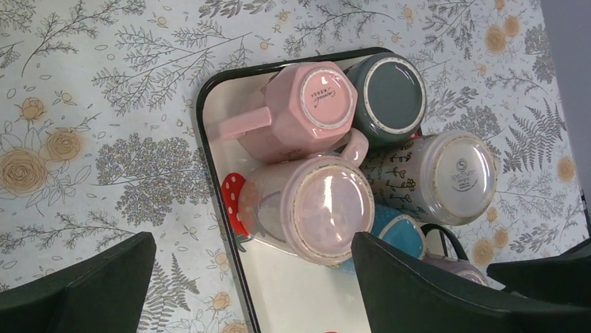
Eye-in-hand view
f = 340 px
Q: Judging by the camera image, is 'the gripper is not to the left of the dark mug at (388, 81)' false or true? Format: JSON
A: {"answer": "false"}
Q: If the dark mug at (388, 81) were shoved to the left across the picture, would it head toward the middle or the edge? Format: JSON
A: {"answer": "the middle"}
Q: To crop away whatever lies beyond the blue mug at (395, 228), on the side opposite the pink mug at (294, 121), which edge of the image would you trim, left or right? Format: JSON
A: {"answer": "right"}
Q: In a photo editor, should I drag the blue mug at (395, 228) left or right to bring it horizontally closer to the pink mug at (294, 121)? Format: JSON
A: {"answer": "left"}
